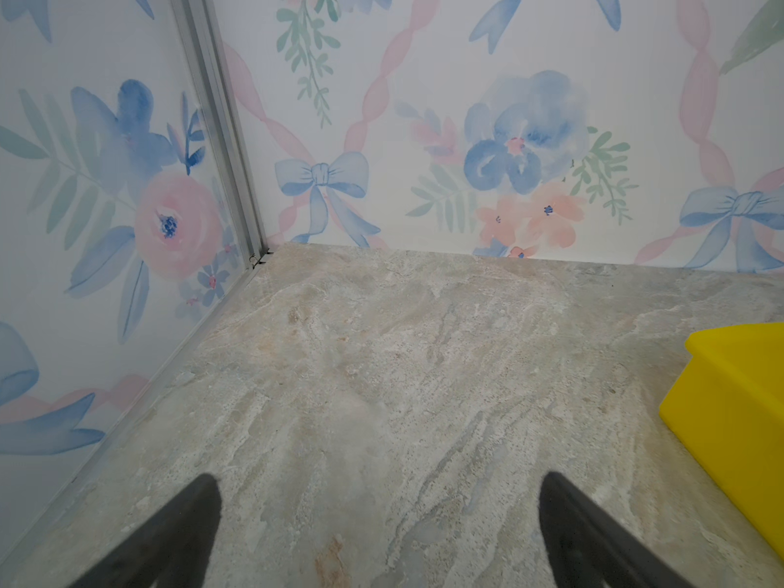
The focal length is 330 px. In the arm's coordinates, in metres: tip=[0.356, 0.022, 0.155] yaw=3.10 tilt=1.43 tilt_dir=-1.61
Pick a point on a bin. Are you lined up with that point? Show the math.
Bin: at (755, 407)
Going straight down, the gripper lands: below the picture
Error right in the picture ≈ 0.230 m
Error up in the picture ≈ 0.079 m
Picture right, in the arm's axes = (cos(yaw), sin(yaw)) = (cos(3.10), sin(3.10)) = (-0.999, 0.042)
Picture up, in the arm's axes = (-sin(yaw), cos(yaw)) = (-0.042, -0.999)
Move = error right × picture right + error up × picture up = 0.230 × (-0.999, 0.042) + 0.079 × (-0.042, -0.999) = (-0.233, -0.069) m
New position = tip + move = (0.356, 0.022) + (-0.233, -0.069) = (0.123, -0.047) m
Length of the move = √((-0.233)² + (-0.069)²) = 0.243 m
Lined up (within 0.02 m)? 0.243 ≥ 0.02, so no
